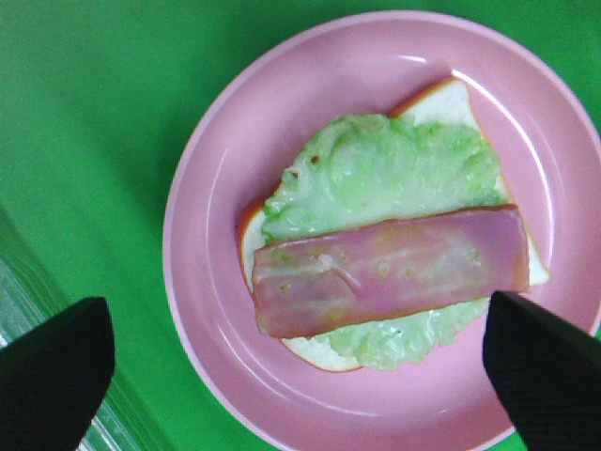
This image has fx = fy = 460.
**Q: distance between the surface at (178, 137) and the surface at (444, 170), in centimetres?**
12.6 cm.

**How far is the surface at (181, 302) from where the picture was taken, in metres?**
0.204 m.

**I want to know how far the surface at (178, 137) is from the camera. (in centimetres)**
22.4 cm.

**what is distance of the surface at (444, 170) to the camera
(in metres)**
0.211 m.

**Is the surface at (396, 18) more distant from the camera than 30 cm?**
No.

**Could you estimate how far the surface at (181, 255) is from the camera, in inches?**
8.1 in.

